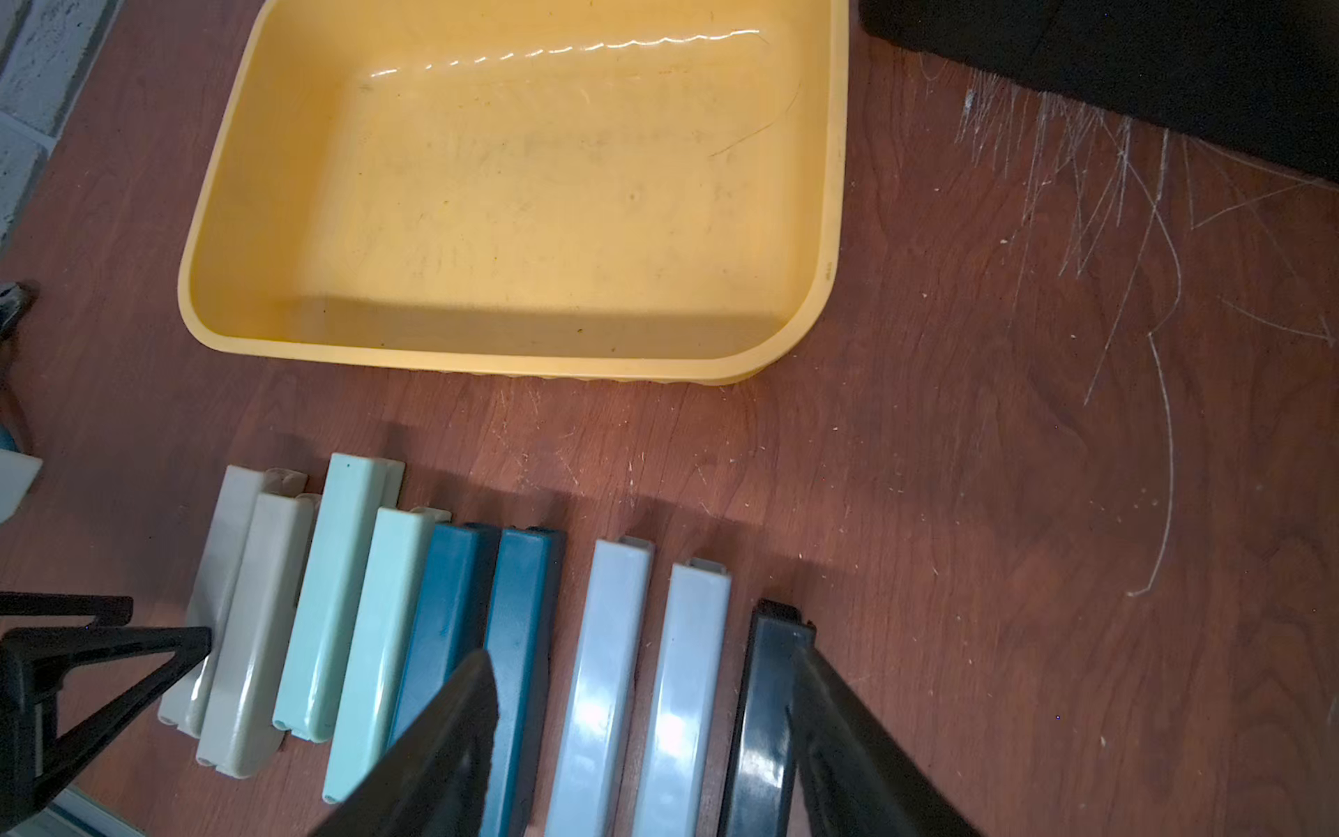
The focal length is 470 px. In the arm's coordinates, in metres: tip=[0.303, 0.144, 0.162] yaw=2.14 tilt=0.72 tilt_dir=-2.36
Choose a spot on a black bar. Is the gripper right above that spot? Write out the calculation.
Black bar: at (764, 724)
Spot straight below the gripper: (701, 603)
Offset right in the image ≈ 0.026 m
Offset up in the image ≈ -0.044 m
Image right, in the arm's axes = (cos(yaw), sin(yaw)) = (cos(2.14), sin(2.14)) = (-0.539, 0.842)
Image up, in the arm's axes = (-sin(yaw), cos(yaw)) = (-0.842, -0.539)
Move = offset right × image right + offset up × image up = 0.026 × (-0.539, 0.842) + (-0.044) × (-0.842, -0.539) = (0.023, 0.046) m
Goal = tip + move = (0.303, 0.144) + (0.023, 0.046) = (0.326, 0.190) m
Length of the move = √(0.023² + 0.046²) = 0.051 m
Lined up (within 0.02 m)? 0.051 ≥ 0.02, so no
